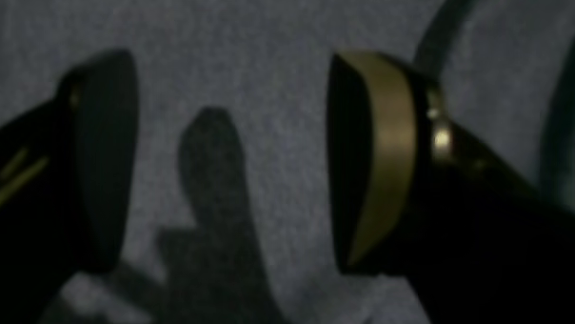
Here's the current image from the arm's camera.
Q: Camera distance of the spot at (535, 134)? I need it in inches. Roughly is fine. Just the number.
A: 8
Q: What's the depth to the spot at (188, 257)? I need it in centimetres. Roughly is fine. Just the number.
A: 17
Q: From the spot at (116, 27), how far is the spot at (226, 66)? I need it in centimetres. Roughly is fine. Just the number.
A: 4
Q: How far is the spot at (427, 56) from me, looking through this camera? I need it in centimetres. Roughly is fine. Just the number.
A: 21
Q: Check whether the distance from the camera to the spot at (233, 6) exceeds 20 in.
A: no
